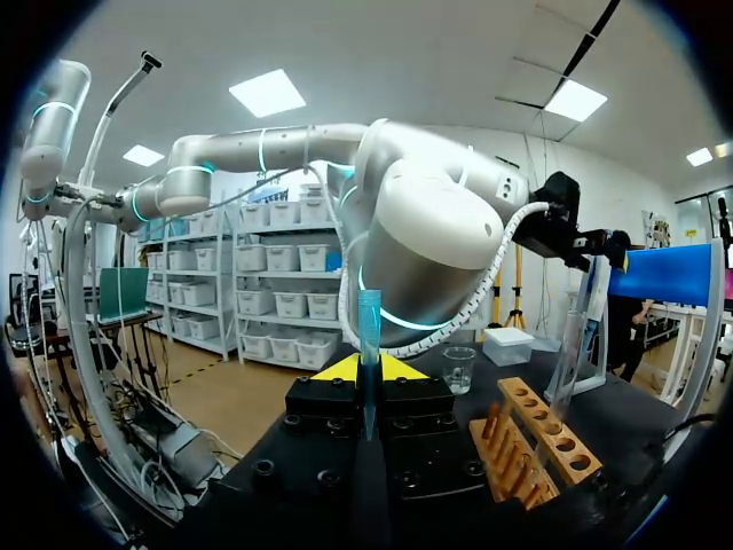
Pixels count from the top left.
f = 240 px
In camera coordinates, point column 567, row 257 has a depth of 0.2 metres.
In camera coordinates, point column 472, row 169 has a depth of 0.2 metres.
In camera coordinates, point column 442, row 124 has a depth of 2.3 metres.
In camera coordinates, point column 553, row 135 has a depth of 2.0 metres.
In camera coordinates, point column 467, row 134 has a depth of 2.3 metres.
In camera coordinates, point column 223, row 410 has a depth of 1.3 metres.
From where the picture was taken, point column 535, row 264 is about 2.2 metres away.
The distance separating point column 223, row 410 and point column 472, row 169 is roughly 1.9 metres.
